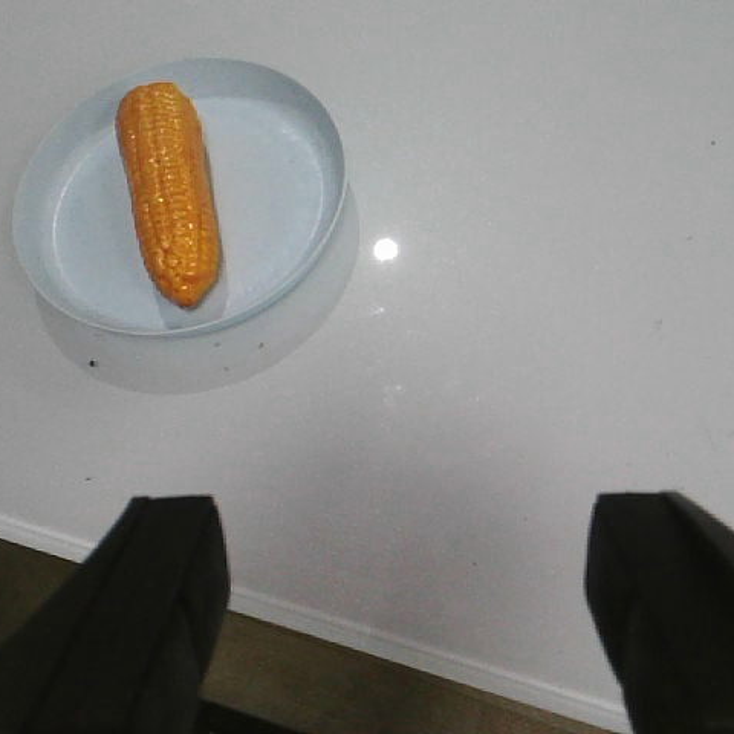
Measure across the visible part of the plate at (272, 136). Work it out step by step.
Physical span ≈ 18.3 cm
Edge pixels: (14, 218), (345, 177)
Span in pixels = √((345 − 14)² + (218 − 177)²) = 334 px
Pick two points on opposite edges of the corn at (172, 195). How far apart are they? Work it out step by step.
Physical span ≈ 4.0 cm
Edge pixels: (132, 203), (210, 188)
Span in pixels = √((210 − 132)² + (203 − 188)²) = 79 px
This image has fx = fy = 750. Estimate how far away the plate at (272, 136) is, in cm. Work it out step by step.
Distance = focal length × physical span / span in pixels = 750 × 18.3 / 334 = 41.1 cm
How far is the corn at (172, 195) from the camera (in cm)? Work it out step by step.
Distance = focal length × physical span / span in pixels = 750 × 4.0 / 79 = 38.0 cm
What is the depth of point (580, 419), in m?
0.356
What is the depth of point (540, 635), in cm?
31.7
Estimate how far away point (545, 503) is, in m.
0.341
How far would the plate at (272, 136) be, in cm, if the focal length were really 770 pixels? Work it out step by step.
Distance = focal length × physical span / span in pixels = 770 × 18.3 / 334 = 42.2 cm
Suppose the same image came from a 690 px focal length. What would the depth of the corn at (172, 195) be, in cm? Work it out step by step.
Distance = focal length × physical span / span in pixels = 690 × 4.0 / 79 = 34.9 cm
